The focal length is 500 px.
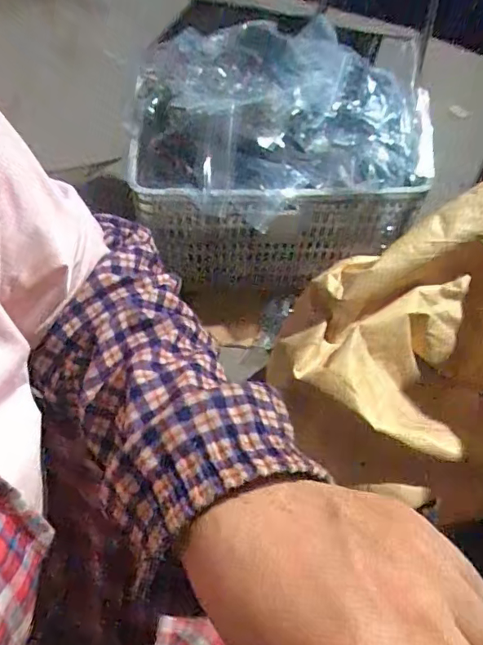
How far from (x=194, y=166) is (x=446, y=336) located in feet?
1.919

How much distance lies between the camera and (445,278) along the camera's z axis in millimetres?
706

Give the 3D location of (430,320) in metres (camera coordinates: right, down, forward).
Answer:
(0.256, -0.003, 0.683)

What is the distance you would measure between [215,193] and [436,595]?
0.866 metres

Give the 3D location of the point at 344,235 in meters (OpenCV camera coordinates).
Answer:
(0.216, -0.182, 1.055)

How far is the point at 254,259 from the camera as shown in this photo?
112.1 centimetres

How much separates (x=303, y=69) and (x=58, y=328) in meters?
0.833

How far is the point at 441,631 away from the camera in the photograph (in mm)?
153

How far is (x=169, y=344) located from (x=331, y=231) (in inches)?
33.18

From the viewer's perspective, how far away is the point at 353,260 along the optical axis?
2.331 ft

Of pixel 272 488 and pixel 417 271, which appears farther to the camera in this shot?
pixel 417 271

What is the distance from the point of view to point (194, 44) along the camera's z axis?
110.1cm

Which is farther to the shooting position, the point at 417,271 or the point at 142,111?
the point at 142,111

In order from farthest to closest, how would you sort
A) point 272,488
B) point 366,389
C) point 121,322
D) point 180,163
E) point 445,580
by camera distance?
point 180,163 > point 366,389 > point 121,322 > point 272,488 > point 445,580

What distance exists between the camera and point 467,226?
671mm

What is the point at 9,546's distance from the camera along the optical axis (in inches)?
8.05

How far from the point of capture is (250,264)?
1.141m

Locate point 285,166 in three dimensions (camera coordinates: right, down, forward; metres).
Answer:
(0.087, -0.305, 0.985)

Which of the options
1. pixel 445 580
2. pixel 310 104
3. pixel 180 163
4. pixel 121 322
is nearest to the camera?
pixel 445 580

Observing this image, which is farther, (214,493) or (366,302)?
(366,302)

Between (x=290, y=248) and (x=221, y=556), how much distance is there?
973mm

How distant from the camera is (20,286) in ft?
0.763
